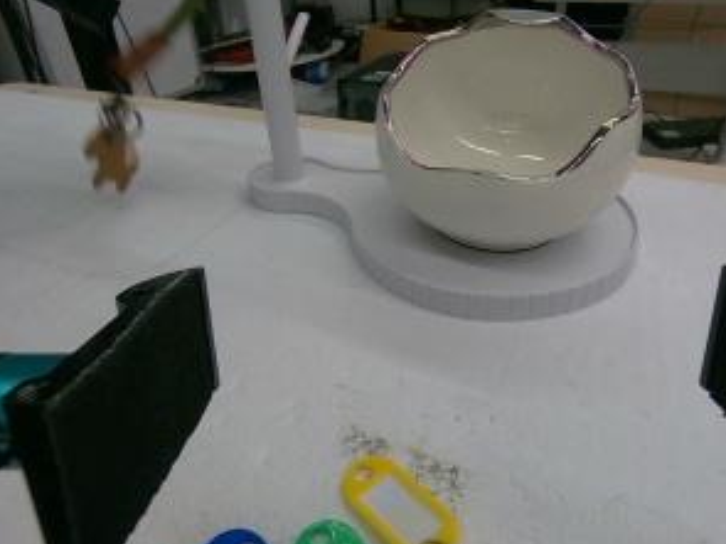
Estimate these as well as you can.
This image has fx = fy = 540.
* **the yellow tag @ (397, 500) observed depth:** 18.3 centimetres
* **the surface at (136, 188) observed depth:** 40.6 centimetres
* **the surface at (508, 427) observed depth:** 20.6 centimetres
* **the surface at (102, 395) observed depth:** 6.5 centimetres
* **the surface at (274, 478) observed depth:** 19.7 centimetres
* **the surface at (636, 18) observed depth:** 201.3 centimetres
